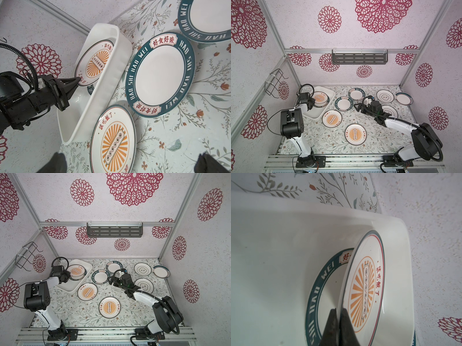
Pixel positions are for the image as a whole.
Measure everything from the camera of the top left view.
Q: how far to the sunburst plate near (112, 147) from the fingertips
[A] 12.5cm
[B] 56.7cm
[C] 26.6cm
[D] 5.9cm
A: C
